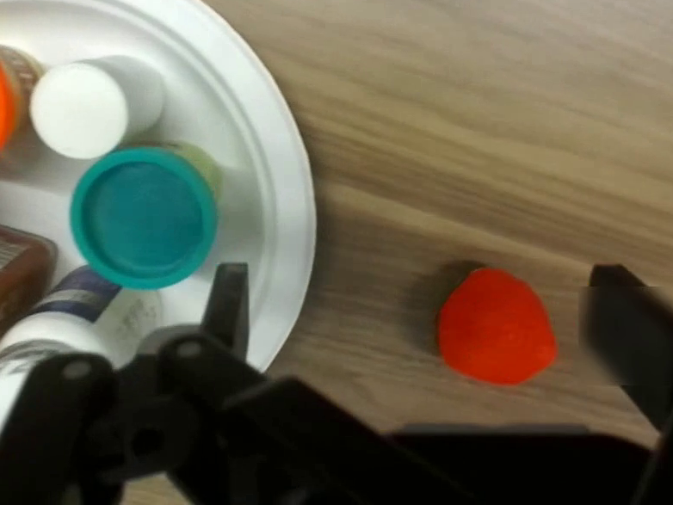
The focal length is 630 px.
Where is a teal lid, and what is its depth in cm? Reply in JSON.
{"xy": [143, 218], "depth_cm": 22.3}
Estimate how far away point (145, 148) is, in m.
0.213
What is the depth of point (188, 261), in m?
0.220
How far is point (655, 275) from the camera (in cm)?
27.5
